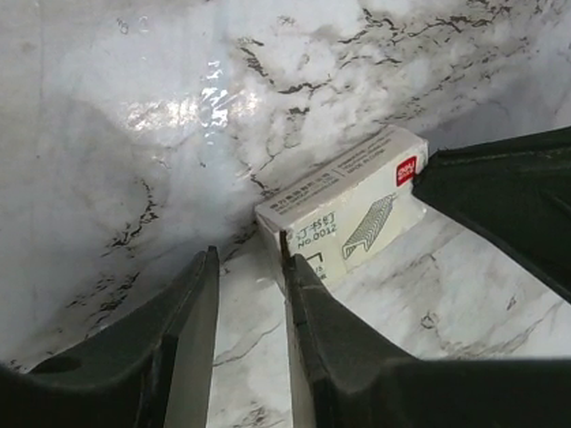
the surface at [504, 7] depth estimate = 7 inches.
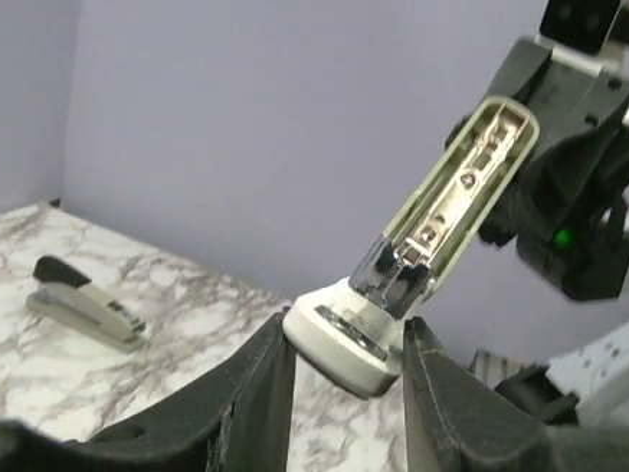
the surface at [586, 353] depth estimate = 21 inches.
